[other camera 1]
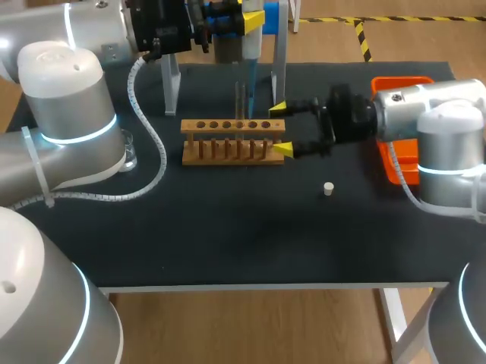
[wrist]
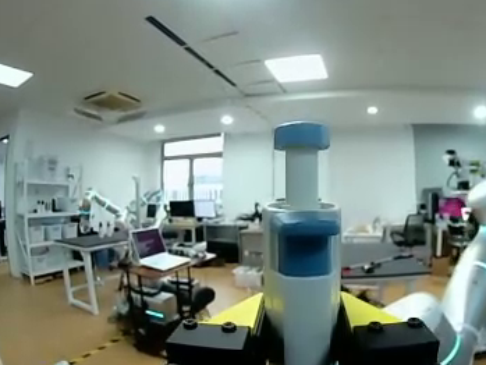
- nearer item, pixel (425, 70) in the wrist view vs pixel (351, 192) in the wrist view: Pixel (425, 70) in the wrist view.
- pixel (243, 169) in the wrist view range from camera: 5.6 m.
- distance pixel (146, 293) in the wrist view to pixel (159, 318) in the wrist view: 0.3 m.
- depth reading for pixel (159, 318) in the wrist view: 2.4 m.
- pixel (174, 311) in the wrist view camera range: 2.6 m.
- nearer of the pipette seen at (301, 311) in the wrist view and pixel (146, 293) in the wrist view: The pipette seen at (301, 311) in the wrist view.
